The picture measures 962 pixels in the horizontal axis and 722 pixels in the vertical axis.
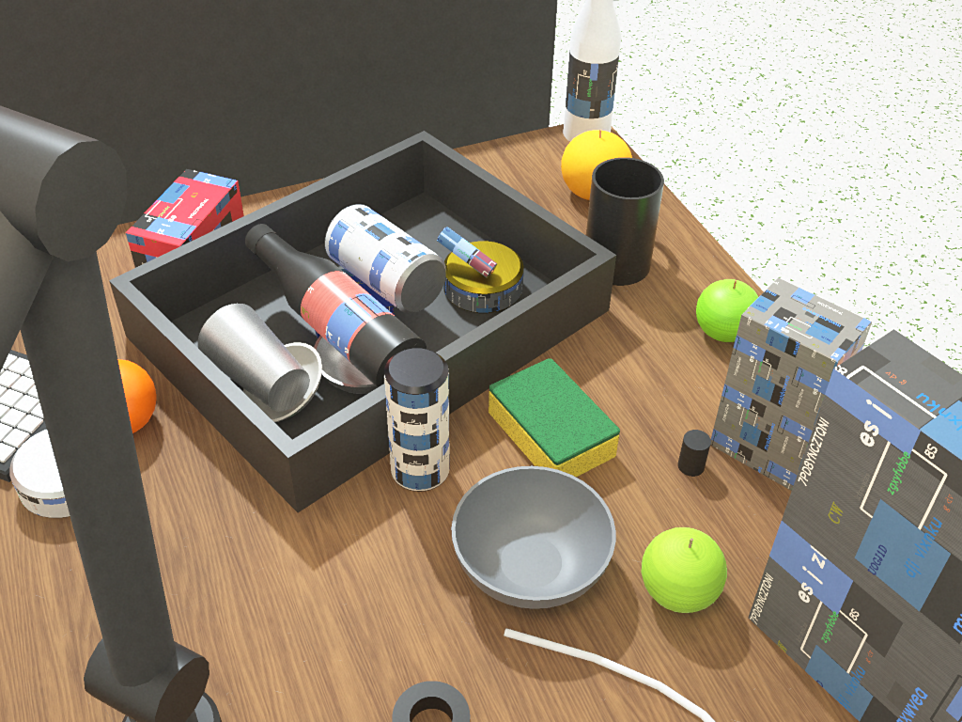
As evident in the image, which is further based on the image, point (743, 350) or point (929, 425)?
point (743, 350)

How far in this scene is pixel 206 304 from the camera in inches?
44.78

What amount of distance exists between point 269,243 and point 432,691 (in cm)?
48.2

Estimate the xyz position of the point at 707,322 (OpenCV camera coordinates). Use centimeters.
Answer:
(22.7, -3.8, 108.4)

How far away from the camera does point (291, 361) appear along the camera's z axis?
3.229 ft

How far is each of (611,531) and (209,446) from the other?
1.254 feet

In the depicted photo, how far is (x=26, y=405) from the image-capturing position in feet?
3.323

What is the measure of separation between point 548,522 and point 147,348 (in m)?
0.435

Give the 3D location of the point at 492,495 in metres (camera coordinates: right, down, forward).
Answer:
(0.010, 0.116, 0.929)

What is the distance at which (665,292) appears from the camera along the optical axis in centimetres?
116.5

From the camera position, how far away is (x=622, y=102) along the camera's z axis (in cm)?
287.0

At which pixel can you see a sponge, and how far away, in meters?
(553, 419), 0.982 meters

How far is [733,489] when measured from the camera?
3.199 ft

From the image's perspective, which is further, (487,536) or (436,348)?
(436,348)

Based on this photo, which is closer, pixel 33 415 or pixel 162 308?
pixel 33 415

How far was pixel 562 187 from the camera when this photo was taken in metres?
1.298

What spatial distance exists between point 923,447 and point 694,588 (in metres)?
0.254

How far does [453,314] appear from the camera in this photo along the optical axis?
44.54 inches

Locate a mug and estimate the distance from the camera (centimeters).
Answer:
[626, 215], 110.6 centimeters
